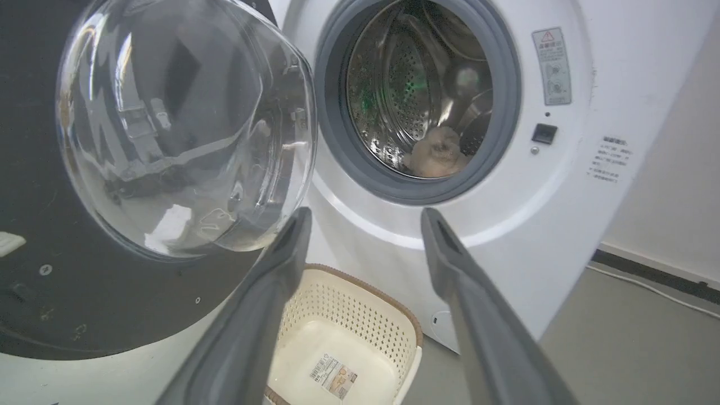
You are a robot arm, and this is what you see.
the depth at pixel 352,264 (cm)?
~63.2 cm
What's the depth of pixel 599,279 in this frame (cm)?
~76.5 cm
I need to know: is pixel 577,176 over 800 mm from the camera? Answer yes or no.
no
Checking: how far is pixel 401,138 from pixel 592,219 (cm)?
~59.8 cm
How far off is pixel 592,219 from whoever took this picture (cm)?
~31.5 cm
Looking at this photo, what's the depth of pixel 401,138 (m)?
~0.854 m
